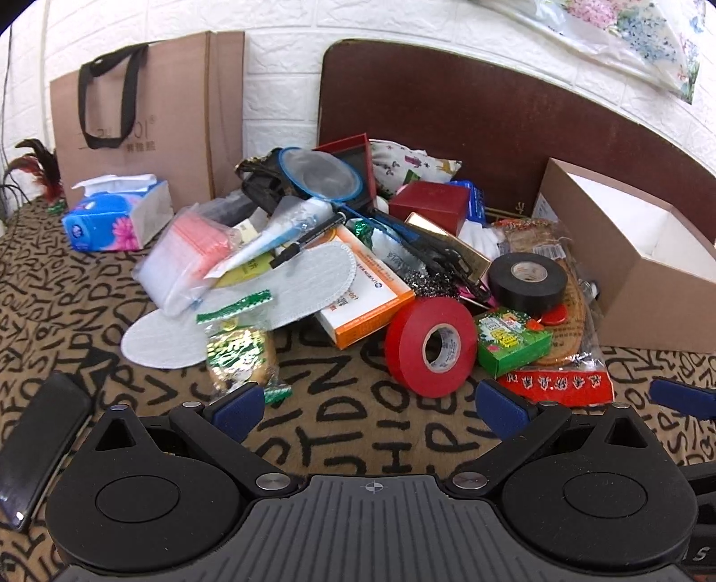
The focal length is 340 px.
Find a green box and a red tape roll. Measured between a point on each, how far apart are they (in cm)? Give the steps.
Green box: pixel (508, 346), depth ≈ 23.6 cm
Red tape roll: pixel (446, 316), depth ≈ 23.2 cm
Difference across the image ≈ 5.6 cm
Depth difference = 23.6 - 23.2 = 0.4 cm
Total distance = √(difference across the image² + depth difference²) = √(5.6² + 0.4²) = 5.6 cm
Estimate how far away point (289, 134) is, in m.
0.443
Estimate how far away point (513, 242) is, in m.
0.369
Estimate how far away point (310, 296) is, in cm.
23.3
